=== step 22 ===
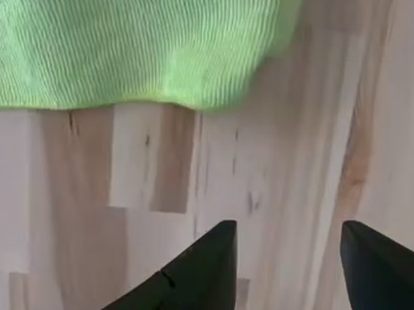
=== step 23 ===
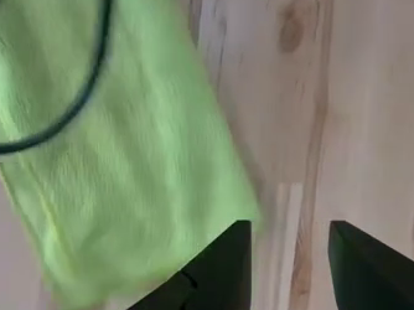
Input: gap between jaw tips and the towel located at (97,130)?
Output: 20.8 centimeters
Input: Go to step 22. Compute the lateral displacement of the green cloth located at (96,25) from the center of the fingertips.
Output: left 9.4 centimeters
